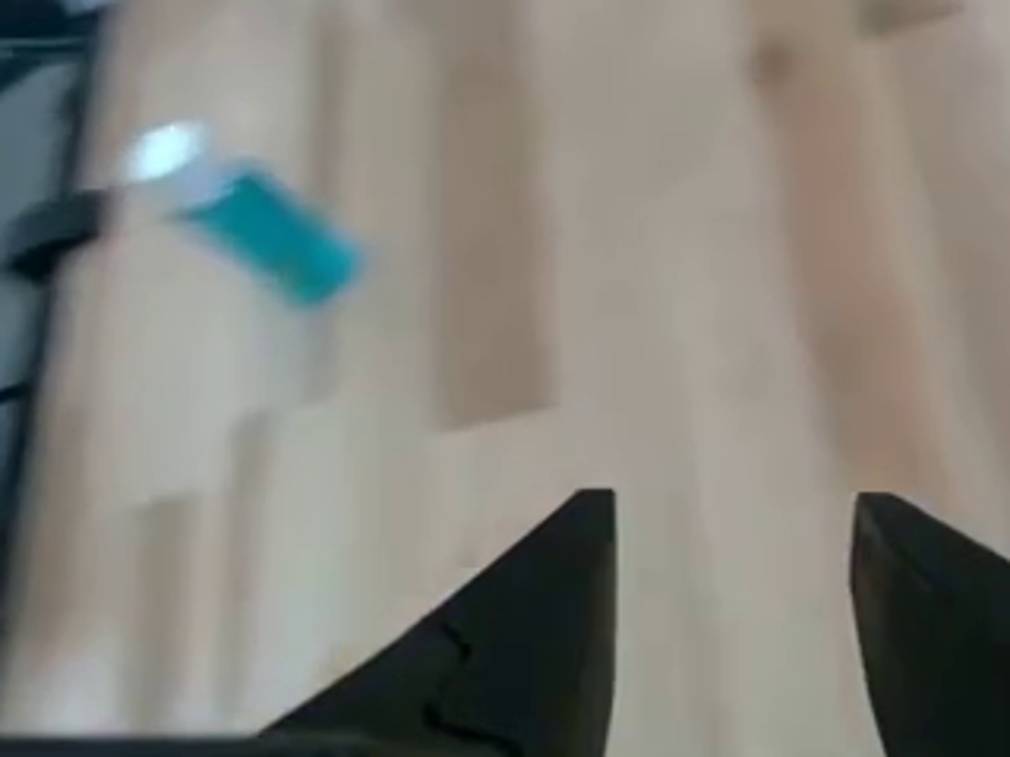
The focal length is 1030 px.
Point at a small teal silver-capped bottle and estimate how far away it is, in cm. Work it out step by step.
Pixel: (219, 193)
Opposite edges: (143, 138), (346, 282)
Size in pixels = √((346 − 143)² + (282 − 138)²) = 249 px
True size ≈ 9.2 cm
Depth = focal length × true size ÷ size in pixels = 1030 × 9.2 ÷ 249 = 38.1 cm
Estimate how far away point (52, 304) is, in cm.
46.0
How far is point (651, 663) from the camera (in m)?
0.31
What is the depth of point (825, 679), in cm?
28.9
